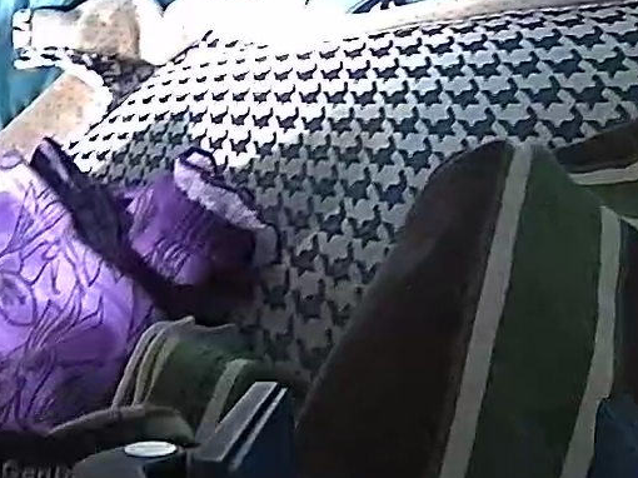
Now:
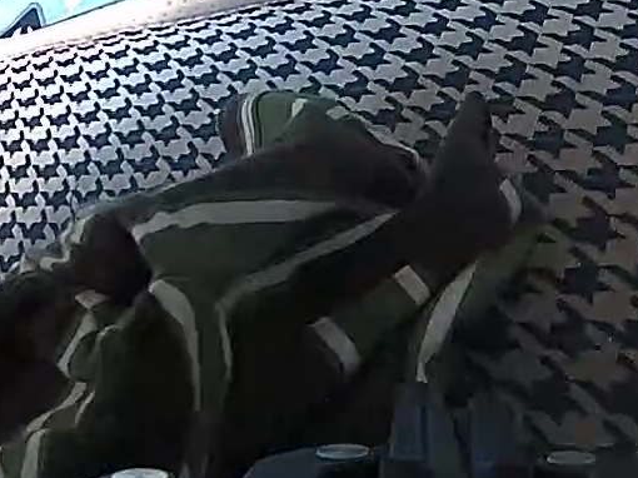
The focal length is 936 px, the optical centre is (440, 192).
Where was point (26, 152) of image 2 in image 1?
[400, 166]
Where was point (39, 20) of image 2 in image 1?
out of view
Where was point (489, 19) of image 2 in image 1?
out of view
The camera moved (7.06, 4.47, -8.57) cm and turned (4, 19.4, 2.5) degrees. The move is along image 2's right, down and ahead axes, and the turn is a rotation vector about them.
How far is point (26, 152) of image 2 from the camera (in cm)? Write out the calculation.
Same point in image 1: (400, 166)
Lens distortion: too large to triangulate
Depth by eye ≈ 49.0 cm
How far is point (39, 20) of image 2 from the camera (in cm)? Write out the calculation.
Same point in image 1: out of view, so can't triangulate
Depth by eye ≈ 60.5 cm
